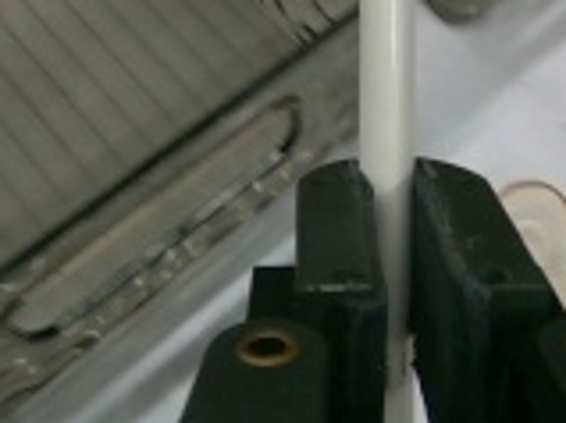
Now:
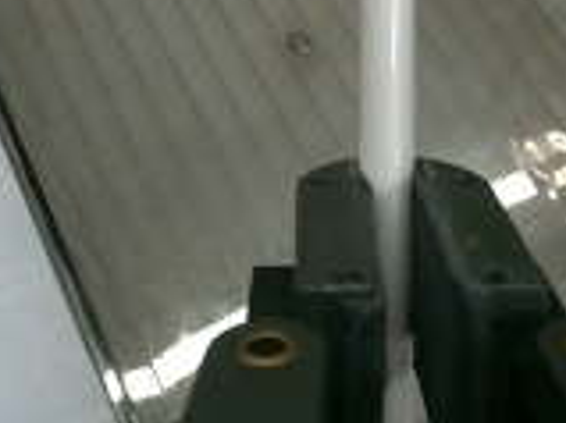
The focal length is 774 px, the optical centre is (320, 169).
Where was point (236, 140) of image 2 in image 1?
out of view
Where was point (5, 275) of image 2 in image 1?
out of view
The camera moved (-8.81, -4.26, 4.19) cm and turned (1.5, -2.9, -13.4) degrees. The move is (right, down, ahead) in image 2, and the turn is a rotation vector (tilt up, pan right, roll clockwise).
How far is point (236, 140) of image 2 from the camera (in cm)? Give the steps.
Same point in image 1: out of view, so can't triangulate
Depth by eye ≈ 21.4 cm
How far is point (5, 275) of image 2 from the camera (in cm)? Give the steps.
Same point in image 1: out of view, so can't triangulate
Depth by eye ≈ 19.8 cm
